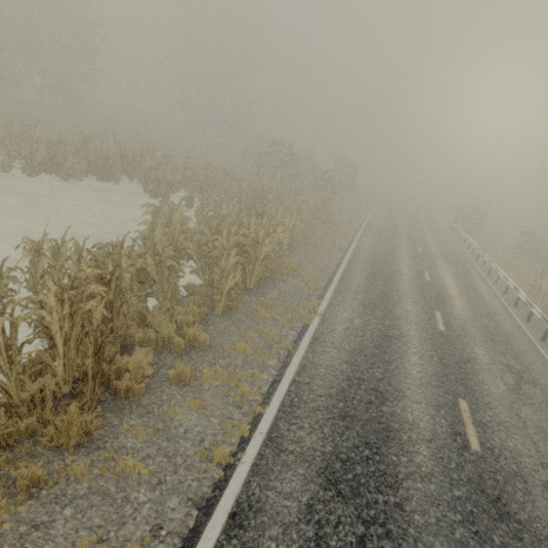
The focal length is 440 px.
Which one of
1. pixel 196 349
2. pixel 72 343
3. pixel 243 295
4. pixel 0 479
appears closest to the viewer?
pixel 0 479

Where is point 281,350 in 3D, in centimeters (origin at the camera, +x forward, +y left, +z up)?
(990, -21, -172)

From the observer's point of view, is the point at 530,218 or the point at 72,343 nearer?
the point at 72,343

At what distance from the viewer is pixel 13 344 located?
257 inches

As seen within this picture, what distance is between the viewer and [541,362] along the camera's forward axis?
1281cm

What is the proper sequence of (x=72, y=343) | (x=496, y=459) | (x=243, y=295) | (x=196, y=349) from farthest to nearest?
1. (x=243, y=295)
2. (x=196, y=349)
3. (x=496, y=459)
4. (x=72, y=343)

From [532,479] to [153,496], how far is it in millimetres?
6119

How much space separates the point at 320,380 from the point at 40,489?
4975 mm

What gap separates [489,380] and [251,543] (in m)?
7.80

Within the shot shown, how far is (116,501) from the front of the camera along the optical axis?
5.39 m

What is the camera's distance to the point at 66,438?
235 inches

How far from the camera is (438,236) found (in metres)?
32.9

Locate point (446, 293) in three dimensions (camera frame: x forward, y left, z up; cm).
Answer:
(1720, -700, -81)

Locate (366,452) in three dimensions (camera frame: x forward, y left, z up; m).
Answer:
(6.89, -1.50, -2.84)

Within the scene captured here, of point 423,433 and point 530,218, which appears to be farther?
point 530,218

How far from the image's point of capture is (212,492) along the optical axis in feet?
18.9

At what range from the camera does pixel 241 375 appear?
857cm

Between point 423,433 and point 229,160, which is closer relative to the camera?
point 423,433
